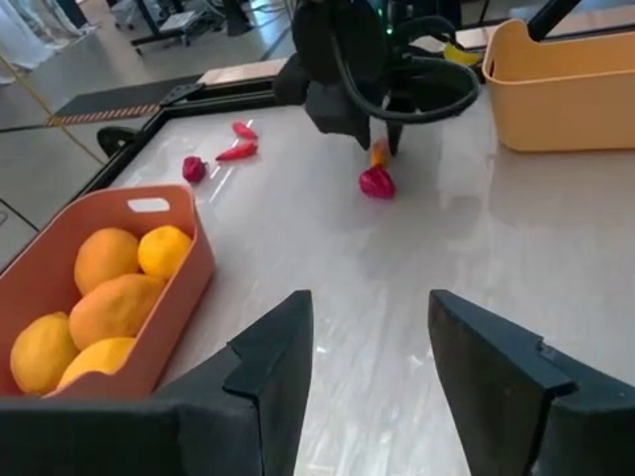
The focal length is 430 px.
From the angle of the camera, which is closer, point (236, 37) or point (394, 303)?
point (394, 303)

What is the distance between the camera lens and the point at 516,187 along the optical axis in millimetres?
374

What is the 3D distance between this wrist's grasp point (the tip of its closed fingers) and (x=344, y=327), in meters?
0.219

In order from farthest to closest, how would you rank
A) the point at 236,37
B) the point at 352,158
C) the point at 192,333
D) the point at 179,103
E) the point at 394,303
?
1. the point at 236,37
2. the point at 179,103
3. the point at 352,158
4. the point at 192,333
5. the point at 394,303

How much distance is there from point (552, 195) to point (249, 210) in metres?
0.292

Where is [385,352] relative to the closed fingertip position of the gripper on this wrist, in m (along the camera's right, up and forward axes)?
(0.034, -0.060, 0.188)

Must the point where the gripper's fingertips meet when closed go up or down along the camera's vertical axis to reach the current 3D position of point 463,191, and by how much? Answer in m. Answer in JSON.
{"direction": "up", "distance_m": 0.063}

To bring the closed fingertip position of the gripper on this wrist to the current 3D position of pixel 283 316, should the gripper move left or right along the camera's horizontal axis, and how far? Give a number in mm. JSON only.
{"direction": "left", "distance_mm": 21}

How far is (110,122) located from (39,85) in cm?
213.6

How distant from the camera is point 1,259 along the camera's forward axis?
2.290 m

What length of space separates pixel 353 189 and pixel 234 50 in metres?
3.644

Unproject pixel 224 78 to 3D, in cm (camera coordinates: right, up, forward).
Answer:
(-15.9, 27.3, 74.2)

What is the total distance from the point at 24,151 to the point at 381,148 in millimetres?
3753

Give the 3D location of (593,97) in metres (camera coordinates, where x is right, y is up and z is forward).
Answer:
(0.217, 0.111, 0.329)

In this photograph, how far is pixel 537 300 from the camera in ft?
0.955

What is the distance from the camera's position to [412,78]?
37.7 centimetres

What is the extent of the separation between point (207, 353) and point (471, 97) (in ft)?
0.972

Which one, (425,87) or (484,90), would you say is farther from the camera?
(484,90)

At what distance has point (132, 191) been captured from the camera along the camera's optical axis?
39.8 centimetres

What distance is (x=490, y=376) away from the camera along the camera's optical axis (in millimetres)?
73

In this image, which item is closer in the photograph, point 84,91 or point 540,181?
point 540,181

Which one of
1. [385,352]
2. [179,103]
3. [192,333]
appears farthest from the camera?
[179,103]

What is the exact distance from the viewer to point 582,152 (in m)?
0.378

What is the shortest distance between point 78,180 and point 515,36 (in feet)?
9.370

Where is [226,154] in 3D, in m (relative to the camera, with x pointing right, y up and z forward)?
(-0.114, 0.106, 0.547)

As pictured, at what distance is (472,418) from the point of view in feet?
0.262

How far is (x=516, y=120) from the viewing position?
368mm
